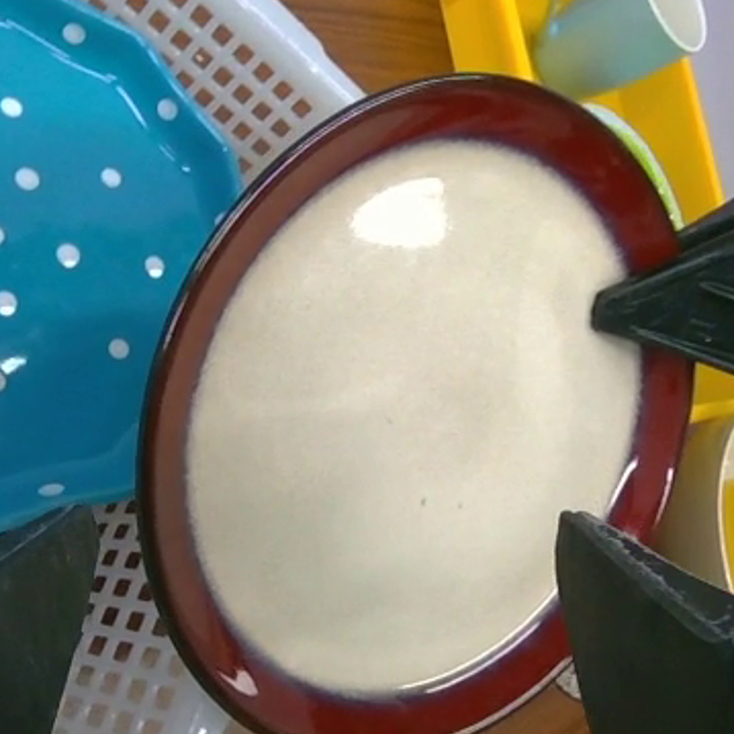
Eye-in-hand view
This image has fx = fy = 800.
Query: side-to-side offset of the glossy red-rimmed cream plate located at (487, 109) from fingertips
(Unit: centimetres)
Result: Just about 4.2 cm right.
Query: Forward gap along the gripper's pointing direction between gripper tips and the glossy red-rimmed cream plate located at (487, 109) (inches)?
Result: That'd be 4.9 in.
